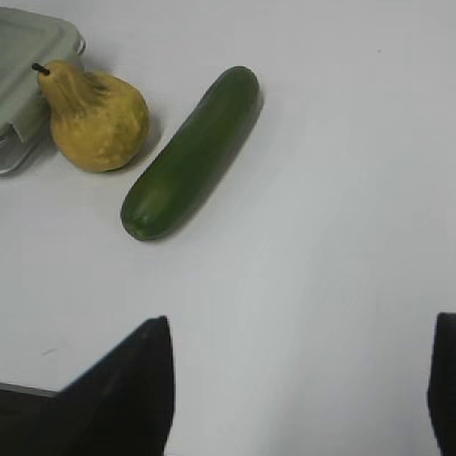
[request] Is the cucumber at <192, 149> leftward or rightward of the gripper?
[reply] left
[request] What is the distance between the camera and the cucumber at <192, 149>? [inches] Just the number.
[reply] 15.6
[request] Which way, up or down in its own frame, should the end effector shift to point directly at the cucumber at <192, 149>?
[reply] down
